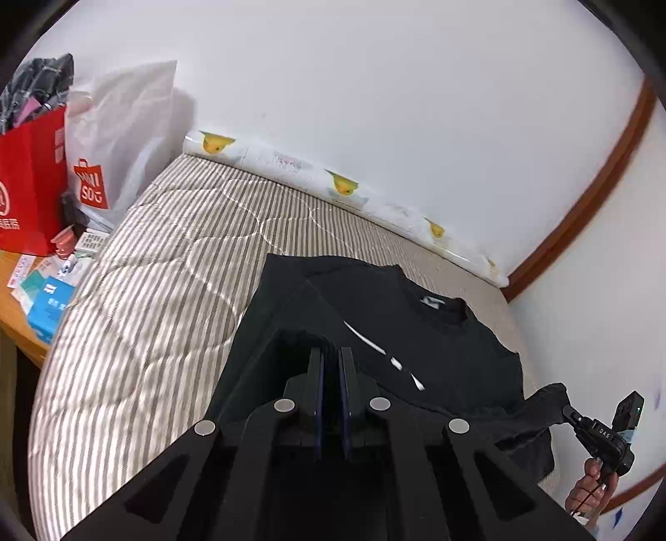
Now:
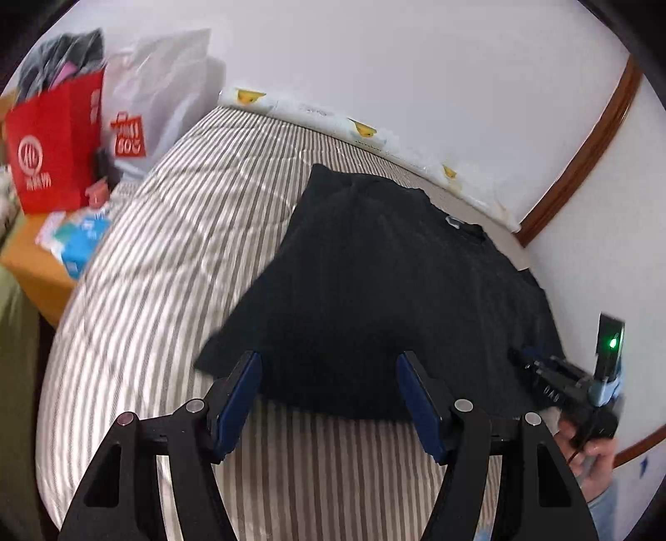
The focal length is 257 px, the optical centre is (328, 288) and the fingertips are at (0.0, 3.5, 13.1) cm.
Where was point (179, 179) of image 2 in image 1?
[120, 275]
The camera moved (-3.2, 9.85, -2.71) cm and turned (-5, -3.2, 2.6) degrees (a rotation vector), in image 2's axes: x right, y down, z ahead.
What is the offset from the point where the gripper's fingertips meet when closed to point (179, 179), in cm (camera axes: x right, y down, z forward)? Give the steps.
Match in image 1: (120, 275)
Lens distortion: too large to triangulate
Estimated depth ≈ 22.6 cm
Right of the camera ≈ -16.2 cm
Down from the camera ≈ -11.8 cm
From the fingertips = (right, down, depth) - fingertips = (-16.2, -11.8, 22.6) - (0.0, 3.5, 13.1) = (-16.2, -15.3, 9.5) cm
Between the fingers? no
